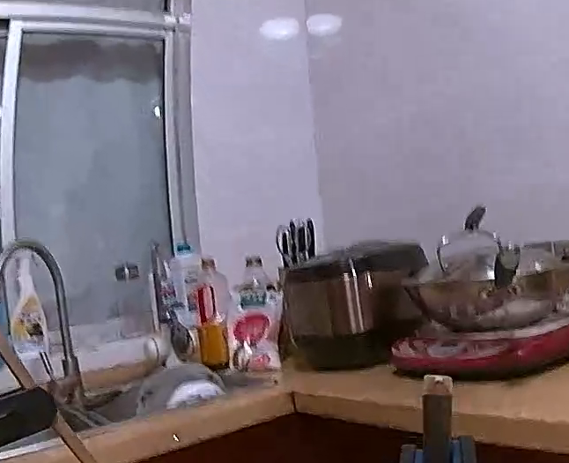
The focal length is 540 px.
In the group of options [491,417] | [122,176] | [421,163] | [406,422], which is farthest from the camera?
[122,176]

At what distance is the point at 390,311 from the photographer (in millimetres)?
1046

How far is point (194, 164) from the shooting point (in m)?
1.57

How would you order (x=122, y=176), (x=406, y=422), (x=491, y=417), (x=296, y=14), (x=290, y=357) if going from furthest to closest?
(x=296, y=14) → (x=122, y=176) → (x=290, y=357) → (x=406, y=422) → (x=491, y=417)

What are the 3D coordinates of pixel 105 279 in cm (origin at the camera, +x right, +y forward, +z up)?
(-53.7, 154.2, -11.9)

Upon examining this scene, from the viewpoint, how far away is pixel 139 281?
4.885 ft

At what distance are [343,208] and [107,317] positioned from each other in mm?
790

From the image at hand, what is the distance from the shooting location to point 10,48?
137.4 centimetres

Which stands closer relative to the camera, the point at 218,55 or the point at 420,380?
the point at 420,380

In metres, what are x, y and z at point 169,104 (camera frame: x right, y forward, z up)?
(-0.382, 1.687, 0.408)

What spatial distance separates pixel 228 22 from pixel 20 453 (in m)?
1.41

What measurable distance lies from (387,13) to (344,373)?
1.08 meters

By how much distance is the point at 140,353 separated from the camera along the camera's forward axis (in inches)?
53.27

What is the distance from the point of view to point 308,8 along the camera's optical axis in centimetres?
185.9

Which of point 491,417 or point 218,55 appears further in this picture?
point 218,55

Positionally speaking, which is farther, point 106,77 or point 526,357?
point 106,77

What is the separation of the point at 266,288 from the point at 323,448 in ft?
1.62

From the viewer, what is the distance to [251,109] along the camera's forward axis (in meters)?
1.70

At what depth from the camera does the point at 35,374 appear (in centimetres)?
121.3

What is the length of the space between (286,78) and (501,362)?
1.32 metres

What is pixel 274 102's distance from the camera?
175.2 centimetres

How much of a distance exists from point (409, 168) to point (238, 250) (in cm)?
51.1

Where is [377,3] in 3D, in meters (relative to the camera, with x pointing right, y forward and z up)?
(0.245, 1.567, 0.713)
